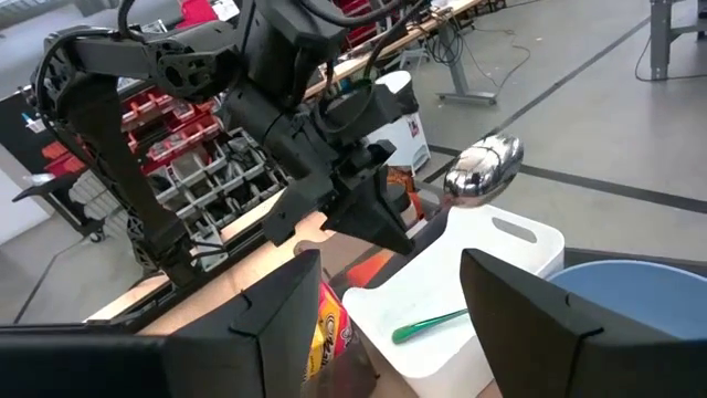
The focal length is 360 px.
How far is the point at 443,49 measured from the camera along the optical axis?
2.700 meters

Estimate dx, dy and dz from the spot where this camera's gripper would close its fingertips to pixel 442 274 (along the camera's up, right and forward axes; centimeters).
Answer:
(-7.2, 9.6, 32.8)

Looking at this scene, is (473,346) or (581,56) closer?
(473,346)

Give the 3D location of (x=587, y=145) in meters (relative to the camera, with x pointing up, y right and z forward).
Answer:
(0.306, 1.273, 1.942)

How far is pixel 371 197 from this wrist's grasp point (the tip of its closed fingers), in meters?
0.189

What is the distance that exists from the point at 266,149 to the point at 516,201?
1.742 meters

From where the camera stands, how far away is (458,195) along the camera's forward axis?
29.3 cm

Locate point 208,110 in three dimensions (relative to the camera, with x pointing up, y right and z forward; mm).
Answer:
(542, -876, 2116)

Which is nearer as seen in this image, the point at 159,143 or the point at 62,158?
the point at 159,143

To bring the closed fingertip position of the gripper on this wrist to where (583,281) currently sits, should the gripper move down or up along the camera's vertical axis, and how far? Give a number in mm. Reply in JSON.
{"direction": "down", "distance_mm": 50}

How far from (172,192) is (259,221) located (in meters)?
1.592

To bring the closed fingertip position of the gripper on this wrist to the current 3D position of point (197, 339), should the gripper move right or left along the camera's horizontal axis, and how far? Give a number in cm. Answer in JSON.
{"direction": "left", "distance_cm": 2.9}

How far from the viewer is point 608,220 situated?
4.823 feet

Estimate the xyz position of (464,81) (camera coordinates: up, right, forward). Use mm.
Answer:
(1026, 935, 3046)

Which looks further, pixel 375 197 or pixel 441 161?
pixel 441 161

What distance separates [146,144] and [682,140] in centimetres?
278.4

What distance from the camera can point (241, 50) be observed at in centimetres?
28.2

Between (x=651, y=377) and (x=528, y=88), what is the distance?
3190 mm

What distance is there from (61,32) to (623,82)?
290.2 centimetres

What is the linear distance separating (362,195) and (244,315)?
0.748 feet

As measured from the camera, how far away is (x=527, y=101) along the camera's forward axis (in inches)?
104.46

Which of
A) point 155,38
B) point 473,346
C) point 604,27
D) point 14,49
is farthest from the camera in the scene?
point 14,49

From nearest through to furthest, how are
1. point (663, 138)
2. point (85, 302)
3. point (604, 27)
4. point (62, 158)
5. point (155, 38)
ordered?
point (155, 38) → point (663, 138) → point (62, 158) → point (85, 302) → point (604, 27)

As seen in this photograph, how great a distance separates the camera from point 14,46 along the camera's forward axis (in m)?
3.827

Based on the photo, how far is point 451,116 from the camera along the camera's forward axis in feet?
9.784

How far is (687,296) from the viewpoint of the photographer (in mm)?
259

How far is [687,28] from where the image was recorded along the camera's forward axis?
6.692 ft
